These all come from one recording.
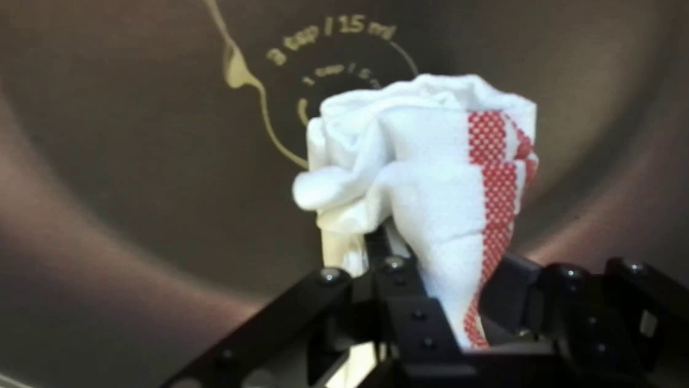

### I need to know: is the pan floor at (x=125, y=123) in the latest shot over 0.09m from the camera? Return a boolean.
True

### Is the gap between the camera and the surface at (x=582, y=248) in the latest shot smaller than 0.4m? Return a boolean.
True

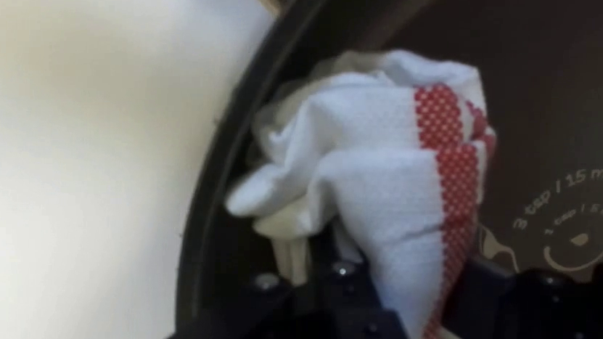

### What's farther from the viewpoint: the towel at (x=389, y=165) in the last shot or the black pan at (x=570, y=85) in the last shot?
The more distant is the black pan.

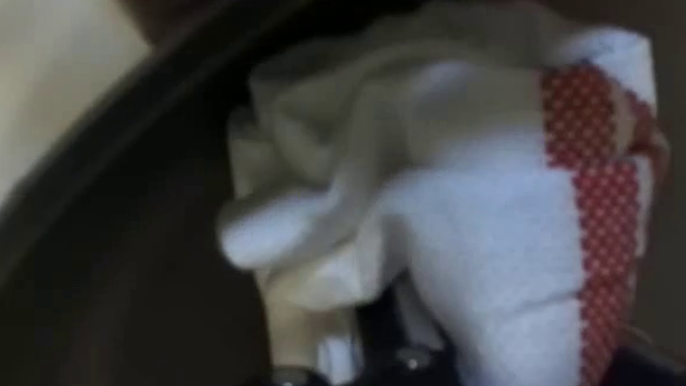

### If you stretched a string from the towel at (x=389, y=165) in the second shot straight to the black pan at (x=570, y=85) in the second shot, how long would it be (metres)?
Around 0.115m, point to point.

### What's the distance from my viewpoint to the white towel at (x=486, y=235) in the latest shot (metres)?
Close to 0.131m.

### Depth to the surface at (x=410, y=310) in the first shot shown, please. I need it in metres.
About 0.099m from the camera.

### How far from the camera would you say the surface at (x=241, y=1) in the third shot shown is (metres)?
Close to 0.148m.

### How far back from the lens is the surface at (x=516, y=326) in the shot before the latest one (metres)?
0.102m or so.

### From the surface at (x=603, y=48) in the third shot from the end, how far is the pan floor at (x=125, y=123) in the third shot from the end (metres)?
Around 0.176m, point to point.

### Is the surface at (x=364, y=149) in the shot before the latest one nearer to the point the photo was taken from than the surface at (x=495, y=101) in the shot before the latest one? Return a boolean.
True

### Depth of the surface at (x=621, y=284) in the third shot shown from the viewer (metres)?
It's about 0.135m away.

